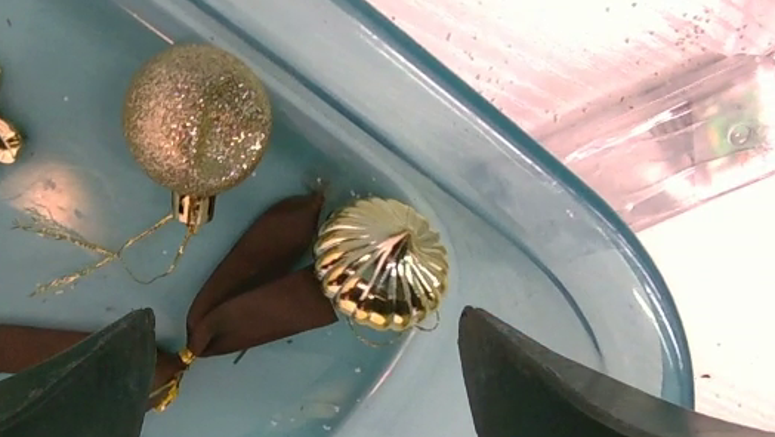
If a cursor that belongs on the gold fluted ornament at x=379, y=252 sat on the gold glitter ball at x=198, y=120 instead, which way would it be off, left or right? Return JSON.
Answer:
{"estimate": "left"}
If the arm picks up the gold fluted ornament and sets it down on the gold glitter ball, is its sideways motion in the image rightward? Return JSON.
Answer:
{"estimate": "no"}
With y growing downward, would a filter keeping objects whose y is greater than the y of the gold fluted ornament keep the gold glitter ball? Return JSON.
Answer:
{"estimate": "no"}
